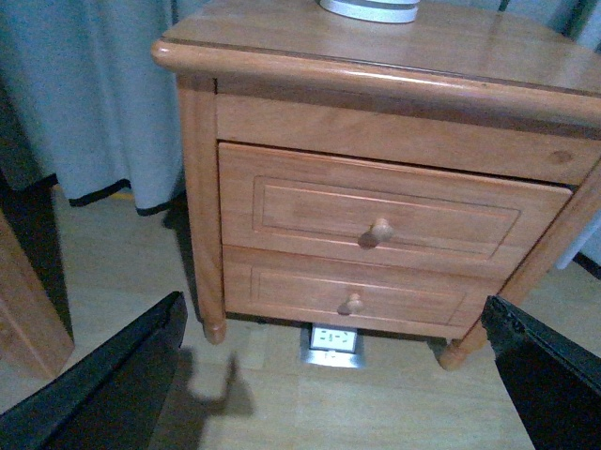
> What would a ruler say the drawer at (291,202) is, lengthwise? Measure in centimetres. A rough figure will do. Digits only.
36
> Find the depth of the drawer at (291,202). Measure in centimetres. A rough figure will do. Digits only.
41
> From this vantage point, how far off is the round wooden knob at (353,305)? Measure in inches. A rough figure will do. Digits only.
20
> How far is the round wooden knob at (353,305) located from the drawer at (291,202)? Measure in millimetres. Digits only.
181
